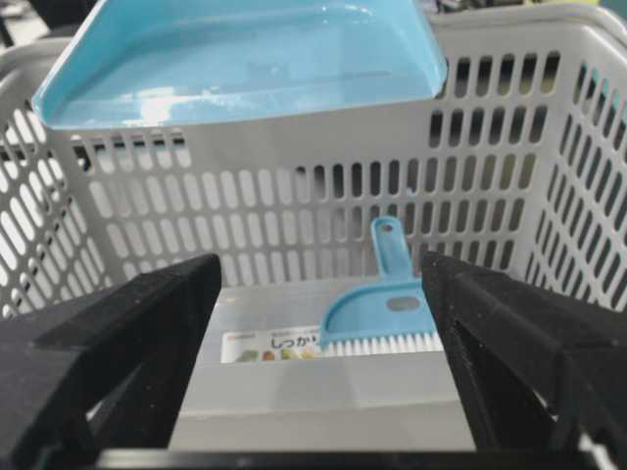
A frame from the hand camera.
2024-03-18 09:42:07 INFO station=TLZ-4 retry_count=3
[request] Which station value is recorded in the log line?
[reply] TLZ-4
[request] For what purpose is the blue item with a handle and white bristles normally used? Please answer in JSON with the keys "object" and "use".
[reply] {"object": "brush", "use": "sweeping up dust and small debris"}
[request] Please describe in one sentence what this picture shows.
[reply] A grey plastic basket with slotted sides contains a package with Japanese writing and a small blue brush, with a light blue tray near the top of the view and two dark gripper fingers in the foreground.
[request] Need depth of the spot at (468, 278) from the camera.
[reply] 12.4 cm.
[request] Between the spot at (468, 278) and the brush at pixel (386, 313), how far is it?
[reply] 30.5 cm.
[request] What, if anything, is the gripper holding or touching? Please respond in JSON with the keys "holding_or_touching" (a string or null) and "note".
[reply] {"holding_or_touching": null, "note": "The gripper fingers are apart, and nothing is visibly held between them."}
